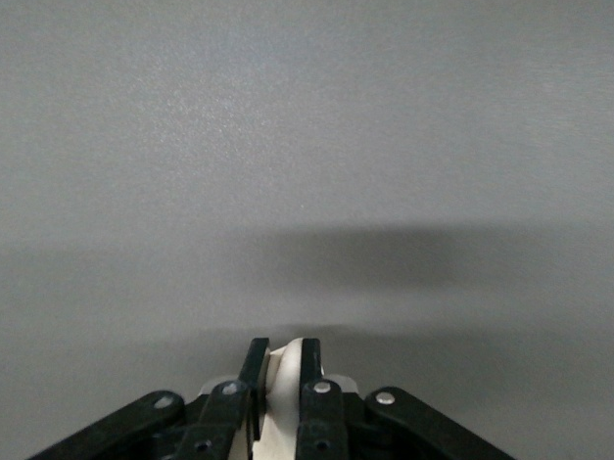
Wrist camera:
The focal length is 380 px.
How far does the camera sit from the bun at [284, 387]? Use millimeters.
140 millimeters

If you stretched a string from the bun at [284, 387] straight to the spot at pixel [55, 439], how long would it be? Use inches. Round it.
6 inches

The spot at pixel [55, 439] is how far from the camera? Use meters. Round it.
0.20 meters

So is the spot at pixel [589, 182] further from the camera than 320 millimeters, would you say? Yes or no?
no

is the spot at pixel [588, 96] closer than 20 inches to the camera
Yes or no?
yes

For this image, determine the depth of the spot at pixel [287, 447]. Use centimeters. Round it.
14 centimeters

